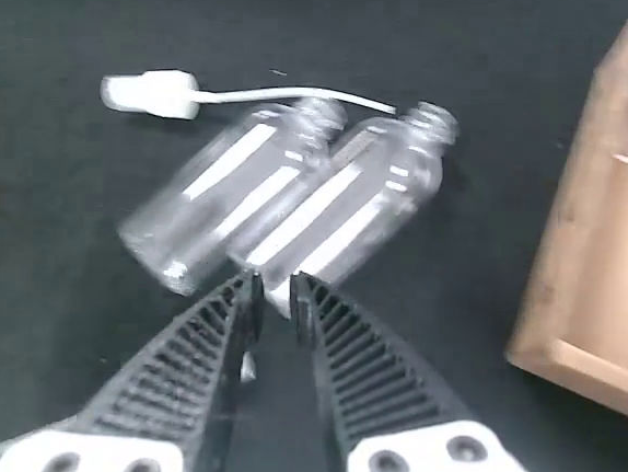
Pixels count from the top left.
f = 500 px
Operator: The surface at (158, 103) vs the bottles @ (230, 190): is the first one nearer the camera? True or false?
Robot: false
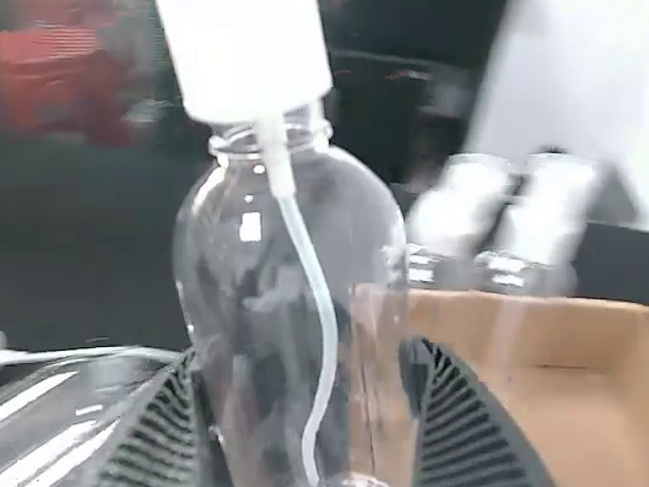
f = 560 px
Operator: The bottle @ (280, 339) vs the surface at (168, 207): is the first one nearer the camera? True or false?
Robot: true
